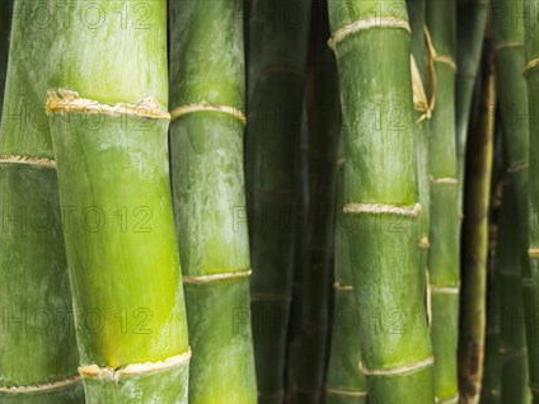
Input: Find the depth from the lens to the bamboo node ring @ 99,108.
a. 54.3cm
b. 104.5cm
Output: b.
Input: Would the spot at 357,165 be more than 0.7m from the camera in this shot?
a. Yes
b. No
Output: a.
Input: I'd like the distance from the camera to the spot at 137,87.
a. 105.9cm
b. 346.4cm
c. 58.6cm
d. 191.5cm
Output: a.
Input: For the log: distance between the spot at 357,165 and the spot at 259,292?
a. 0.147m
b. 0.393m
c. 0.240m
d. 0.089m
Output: b.
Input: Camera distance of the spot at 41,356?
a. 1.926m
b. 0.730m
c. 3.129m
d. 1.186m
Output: d.
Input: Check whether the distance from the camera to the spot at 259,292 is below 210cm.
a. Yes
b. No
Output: a.
